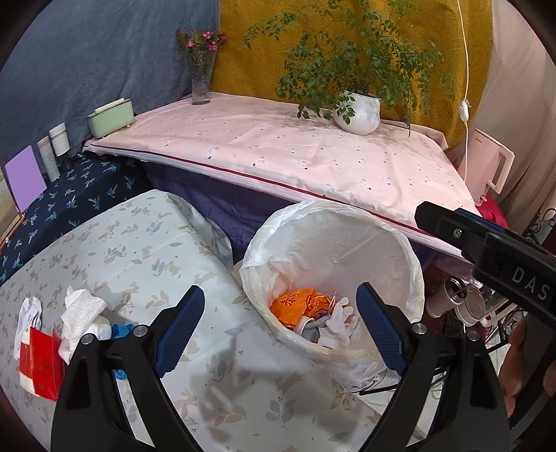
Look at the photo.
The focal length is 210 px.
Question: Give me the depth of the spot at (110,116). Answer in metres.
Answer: 0.547 m

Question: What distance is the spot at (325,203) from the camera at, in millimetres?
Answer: 348 mm

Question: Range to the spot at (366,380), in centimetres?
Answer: 20.5 cm

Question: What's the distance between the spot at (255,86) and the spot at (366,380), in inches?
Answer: 46.4 in

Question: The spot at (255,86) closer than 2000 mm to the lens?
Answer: yes

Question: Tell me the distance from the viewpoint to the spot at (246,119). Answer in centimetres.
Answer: 64.5 cm

